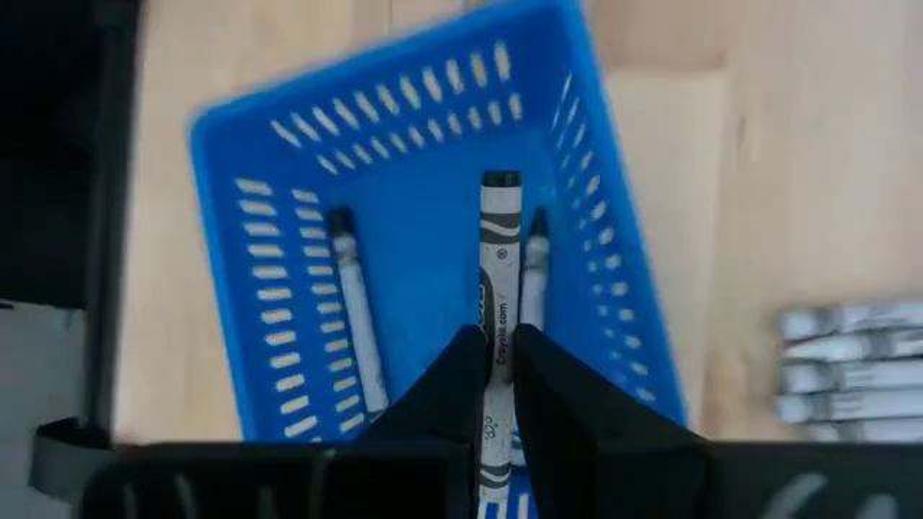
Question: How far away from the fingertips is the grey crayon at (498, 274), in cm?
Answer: 1.9 cm

